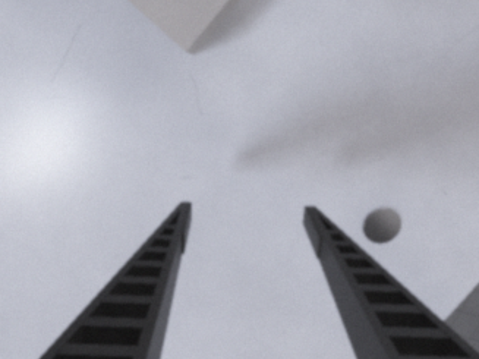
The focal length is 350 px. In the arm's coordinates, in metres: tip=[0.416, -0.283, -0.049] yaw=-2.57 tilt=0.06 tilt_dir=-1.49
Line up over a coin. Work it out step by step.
Coin: pixel (381, 224)
Where the gripper would land: (240, 177)
Offset right in the image ≈ 0.080 m
Offset up in the image ≈ -0.025 m
Image right, in the arm's axes = (cos(yaw), sin(yaw)) = (cos(-2.57), sin(-2.57)) = (-0.841, -0.541)
Image up, in the arm's axes = (-sin(yaw), cos(yaw)) = (0.541, -0.841)
Move = offset right × image right + offset up × image up = 0.080 × (-0.841, -0.541) + (-0.025) × (0.541, -0.841) = (-0.081, -0.022) m
Goal = tip + move = (0.416, -0.283) + (-0.081, -0.022) = (0.335, -0.305) m
Length of the move = √((-0.081)² + (-0.022)²) = 0.084 m
Already lined up (within 0.02 m)? 0.084 ≥ 0.02, so no
